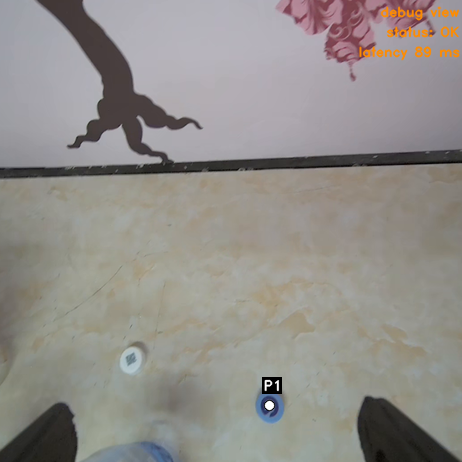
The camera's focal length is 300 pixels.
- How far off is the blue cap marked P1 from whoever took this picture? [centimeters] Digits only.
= 33.5
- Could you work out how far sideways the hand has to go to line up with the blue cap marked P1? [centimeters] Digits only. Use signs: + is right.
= +5.5
